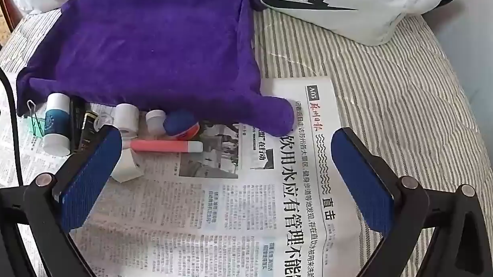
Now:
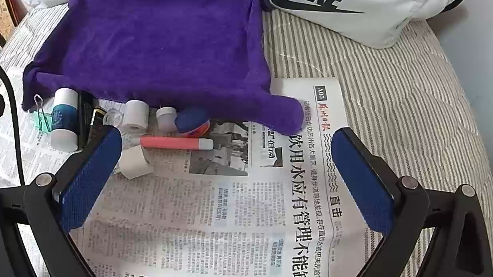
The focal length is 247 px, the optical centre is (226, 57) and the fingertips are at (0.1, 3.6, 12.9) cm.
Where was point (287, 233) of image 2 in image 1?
[278, 236]
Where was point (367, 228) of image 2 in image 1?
[364, 230]
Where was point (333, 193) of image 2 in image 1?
[326, 195]
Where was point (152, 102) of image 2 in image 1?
[142, 106]
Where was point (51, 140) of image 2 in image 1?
[44, 145]
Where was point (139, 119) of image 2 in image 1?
[129, 122]
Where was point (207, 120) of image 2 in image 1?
[196, 122]
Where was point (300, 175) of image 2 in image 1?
[291, 177]
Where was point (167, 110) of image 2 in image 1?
[156, 113]
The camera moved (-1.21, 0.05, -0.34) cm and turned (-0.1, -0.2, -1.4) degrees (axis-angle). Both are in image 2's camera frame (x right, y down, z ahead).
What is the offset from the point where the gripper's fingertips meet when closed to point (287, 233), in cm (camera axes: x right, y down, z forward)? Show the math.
In image 1: (278, 236)
Lens distortion: too large to triangulate
Estimated depth ~ 17.4 cm
Right of the camera ~ 5.4 cm
Down from the camera ~ 15.7 cm
From the fingertips = (right, down, depth) - fingertips = (5.4, 15.7, 17.4) - (0.1, 3.6, 12.9) = (5.3, 12.1, 4.5) cm
Between the fingers? no
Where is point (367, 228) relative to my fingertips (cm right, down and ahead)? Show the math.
In image 1: (364, 230)
Lens distortion: too large to triangulate
Estimated depth ~ 17.0 cm
Right of the camera ~ 13.9 cm
Down from the camera ~ 17.0 cm
From the fingertips = (right, down, depth) - fingertips = (13.9, 17.0, 17.0) - (0.1, 3.6, 12.9) = (13.8, 13.4, 4.1) cm
Between the fingers? no
